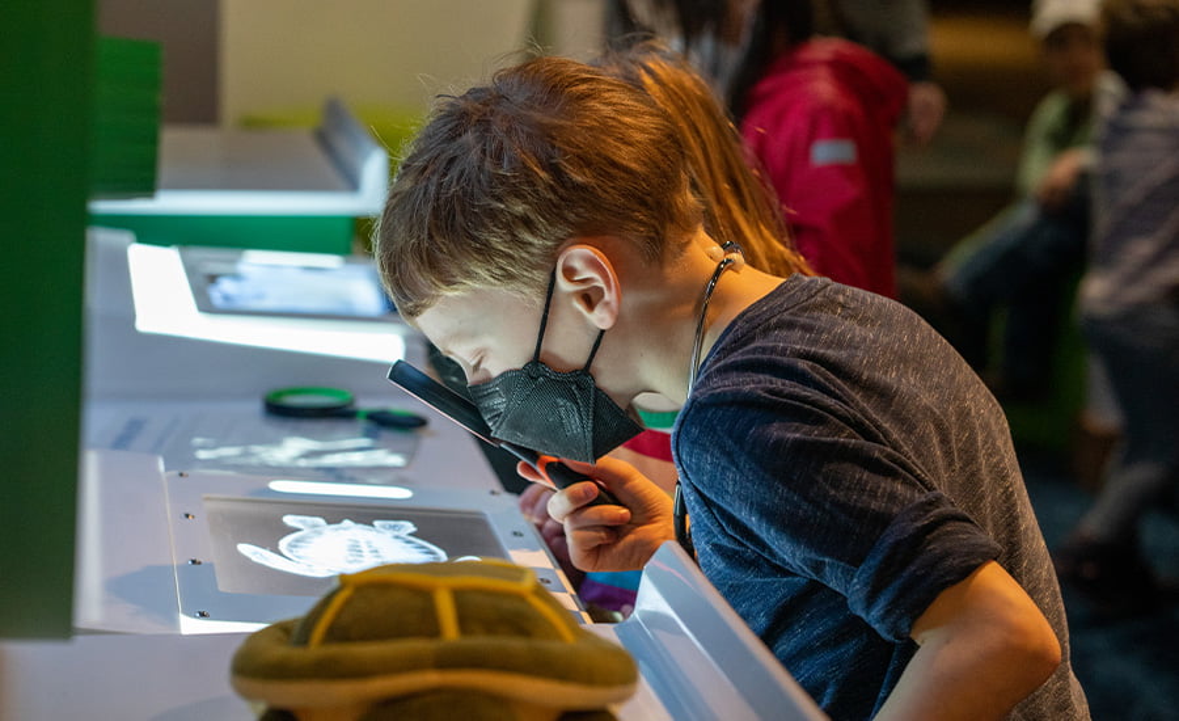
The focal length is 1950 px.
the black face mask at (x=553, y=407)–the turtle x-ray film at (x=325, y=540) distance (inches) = 7.4
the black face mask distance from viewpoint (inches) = 45.2
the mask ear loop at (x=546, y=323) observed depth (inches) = 43.7
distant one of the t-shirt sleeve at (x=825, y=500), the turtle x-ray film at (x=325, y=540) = turtle x-ray film
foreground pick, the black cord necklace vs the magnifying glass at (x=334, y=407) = black cord necklace
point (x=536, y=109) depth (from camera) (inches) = 43.6
